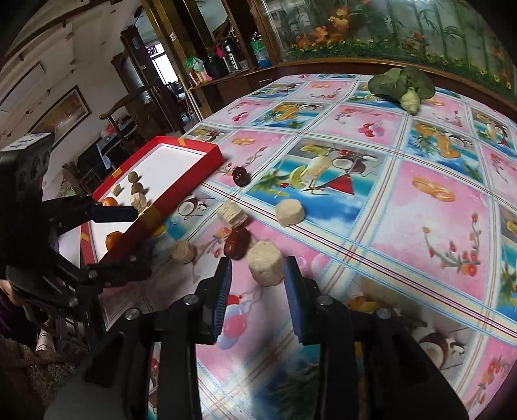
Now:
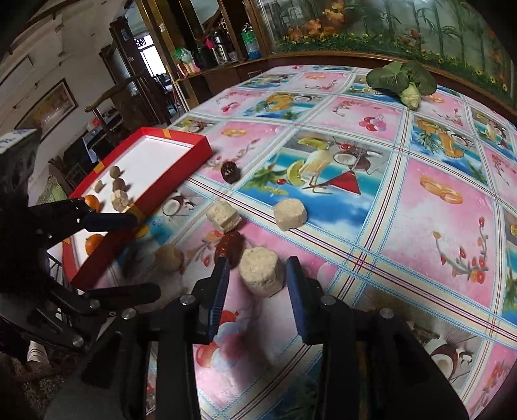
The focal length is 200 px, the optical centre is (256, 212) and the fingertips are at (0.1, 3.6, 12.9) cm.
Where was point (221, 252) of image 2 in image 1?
[229, 245]
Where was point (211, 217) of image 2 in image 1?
[221, 215]
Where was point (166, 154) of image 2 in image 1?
[180, 161]
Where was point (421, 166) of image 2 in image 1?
[415, 167]
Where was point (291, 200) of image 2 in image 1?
[290, 200]
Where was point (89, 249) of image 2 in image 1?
[108, 245]
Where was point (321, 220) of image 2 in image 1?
[318, 217]
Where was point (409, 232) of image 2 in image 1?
[399, 228]
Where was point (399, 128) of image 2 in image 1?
[396, 133]
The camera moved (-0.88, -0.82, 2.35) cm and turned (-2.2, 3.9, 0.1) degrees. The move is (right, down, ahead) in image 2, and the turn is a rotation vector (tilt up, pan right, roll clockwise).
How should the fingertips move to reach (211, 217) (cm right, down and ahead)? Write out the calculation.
Same point in image 1: (221, 215)
Lens distortion: small
Without the rotation = (221, 215) rotated by (2.2, -3.9, -0.1) degrees = (207, 207)
Disparity in y = 207 - 217 = -10 px
Pixels from centre = 207 - 212 = -5 px
Depth = (focal length * move down - pixels from centre * move ahead) / disparity = (200 * (-0.82) - (-5) * 2.35) / (-10) = (-164 - (-11.75)) / (-10) = -152.25 / (-10) = 15.2 cm
Right of the camera = (x - centre x) * depth / focal length = (211 - 256) * 15.2 / 200 = -3.4 cm
Down from the camera = (y - centre y) * depth / focal length = (217 - 212) * 15.2 / 200 = 0.4 cm
From the fingertips = (right, down, depth) - fingertips = (-3.4, 0.4, 15.2) - (0.1, 3.6, 12.9) = (-3.5, -3.2, 2.3) cm
Would the fingertips close on that exact spot? no
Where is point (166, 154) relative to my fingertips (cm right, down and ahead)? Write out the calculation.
Same point in image 1: (180, 161)
Lens distortion: too large to triangulate
Depth by eye: about 29.9 cm
Right of the camera: about -15.0 cm
Down from the camera: about -9.8 cm
From the fingertips = (right, down, depth) - fingertips = (-15.0, -9.8, 29.9) - (0.1, 3.6, 12.9) = (-15.1, -13.4, 17.0) cm
Would the fingertips close on that exact spot? no
